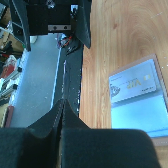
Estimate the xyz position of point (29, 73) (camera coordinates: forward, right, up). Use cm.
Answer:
(74.0, -27.5, 5.4)

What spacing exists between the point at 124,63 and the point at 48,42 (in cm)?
47.3

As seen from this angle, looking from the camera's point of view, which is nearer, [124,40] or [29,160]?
[29,160]

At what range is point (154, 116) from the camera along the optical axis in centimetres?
24.2

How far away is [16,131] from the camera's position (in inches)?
1.27

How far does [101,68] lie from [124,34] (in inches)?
3.76

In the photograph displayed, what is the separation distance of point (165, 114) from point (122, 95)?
8.0cm

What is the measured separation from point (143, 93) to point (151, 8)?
0.640 ft

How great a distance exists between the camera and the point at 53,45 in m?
0.65

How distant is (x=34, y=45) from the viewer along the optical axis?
85.2cm

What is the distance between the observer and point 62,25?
0.28m

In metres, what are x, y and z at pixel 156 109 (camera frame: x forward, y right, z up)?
(0.243, 0.111, -0.039)

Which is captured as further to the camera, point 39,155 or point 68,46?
point 68,46

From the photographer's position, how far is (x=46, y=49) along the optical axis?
690 mm

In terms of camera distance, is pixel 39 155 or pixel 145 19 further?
pixel 145 19

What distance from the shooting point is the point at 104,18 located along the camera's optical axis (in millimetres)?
449

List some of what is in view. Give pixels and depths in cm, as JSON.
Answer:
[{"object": "pale card", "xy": [132, 83], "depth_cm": 29.0}]

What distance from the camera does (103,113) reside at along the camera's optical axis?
325 millimetres
